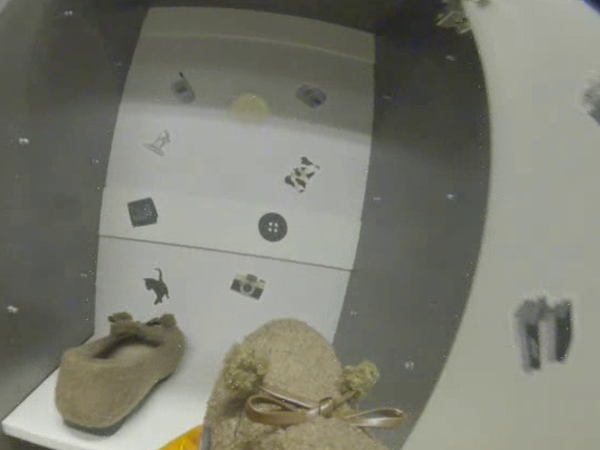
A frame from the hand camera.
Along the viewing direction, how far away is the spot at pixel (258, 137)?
18.1 inches

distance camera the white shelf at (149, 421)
9.3 inches

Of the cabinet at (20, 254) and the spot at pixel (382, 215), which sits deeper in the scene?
The spot at pixel (382, 215)

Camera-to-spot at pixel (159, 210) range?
17.0 inches

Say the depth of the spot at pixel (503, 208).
8.5 inches

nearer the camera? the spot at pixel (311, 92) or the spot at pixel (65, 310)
The spot at pixel (65, 310)

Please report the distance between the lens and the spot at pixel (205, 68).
17.7 inches

